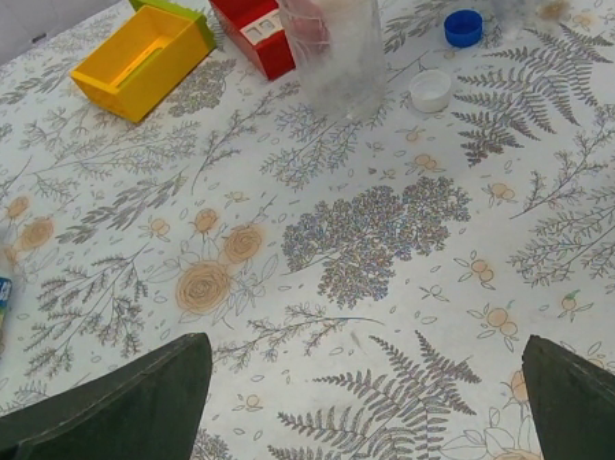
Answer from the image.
1. If the robot must push one through a tight opening, which is the safer choice, the yellow box at 156,67 or the blue cap at 463,26?
the blue cap
2. If a printed copy of the photo were rotated by 180 degrees once, where would the yellow box at 156,67 be, left or right?
right
3. Claim one: the blue cap at 463,26 is bigger than the yellow box at 156,67. Claim two: the yellow box at 156,67 is bigger than the blue cap at 463,26. Which claim is true, claim one or claim two?
claim two
